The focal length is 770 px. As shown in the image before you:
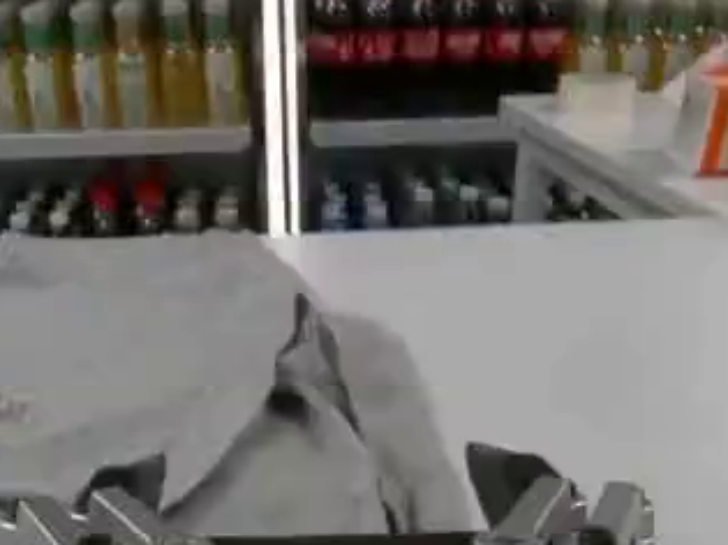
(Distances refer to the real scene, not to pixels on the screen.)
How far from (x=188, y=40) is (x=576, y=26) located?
64.1cm

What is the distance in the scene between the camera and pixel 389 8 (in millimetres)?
1268

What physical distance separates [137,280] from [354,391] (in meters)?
0.187

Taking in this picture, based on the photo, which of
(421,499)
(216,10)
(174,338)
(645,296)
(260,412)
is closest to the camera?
(421,499)

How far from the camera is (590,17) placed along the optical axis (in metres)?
1.309

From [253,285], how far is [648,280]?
25.3 cm

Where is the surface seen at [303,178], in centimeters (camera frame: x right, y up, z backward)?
(-9.8, 14.7, -122.2)

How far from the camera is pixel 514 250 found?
1.797 ft

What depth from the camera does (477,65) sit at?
51.79 inches

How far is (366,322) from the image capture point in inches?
16.79

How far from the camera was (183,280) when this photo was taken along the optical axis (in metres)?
0.475

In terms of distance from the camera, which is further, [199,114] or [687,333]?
[199,114]

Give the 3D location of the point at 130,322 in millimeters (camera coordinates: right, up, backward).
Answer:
(-132, -28, -422)

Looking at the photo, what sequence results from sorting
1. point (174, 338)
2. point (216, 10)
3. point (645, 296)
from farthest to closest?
point (216, 10) → point (645, 296) → point (174, 338)

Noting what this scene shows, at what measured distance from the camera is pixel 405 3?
1270mm

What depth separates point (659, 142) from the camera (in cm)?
88.1

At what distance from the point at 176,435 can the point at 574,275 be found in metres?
0.292

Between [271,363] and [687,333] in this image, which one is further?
[687,333]

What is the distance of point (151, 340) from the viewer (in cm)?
40.5

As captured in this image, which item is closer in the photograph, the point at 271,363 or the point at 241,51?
the point at 271,363

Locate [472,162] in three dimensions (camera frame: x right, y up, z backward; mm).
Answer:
(207, 210, -1515)

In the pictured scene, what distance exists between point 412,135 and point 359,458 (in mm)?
1032

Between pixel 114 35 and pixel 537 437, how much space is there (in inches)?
43.88
